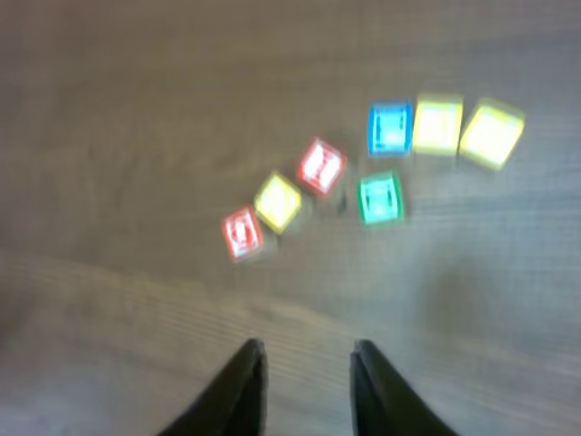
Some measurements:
> If the red-faced cube at x=322, y=165 stays put, which way does the yellow block at x=496, y=125 go to reach it, right or left? Format: JSON
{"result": "left"}
> To move the yellow block at x=496, y=125 onto the spot where the green-faced block at x=380, y=204 is, which way and how far in camera left/right, up/down and forward/back? Answer in cm. No need to be exact. Positive means right and down and forward. Format: JSON
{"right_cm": -7, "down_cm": 5, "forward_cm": 2}
> Would the robot find the red-faced cube at x=322, y=165 too wide for its fingers, which open to 2 centimetres? Format: JSON
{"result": true}
> As the image shows it, is the yellow block at x=496, y=125 left or right of the blue-faced block at x=389, y=115? Format: JSON
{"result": "right"}
> So the gripper opens to 5 centimetres. Is the green-faced block at x=380, y=204 narrow enough for it? Format: JSON
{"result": true}
> Tell me whether the blue-faced block at x=389, y=115 needs to go down or up in the image to reach the green-faced block at x=380, y=204. Format: JSON
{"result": "down"}
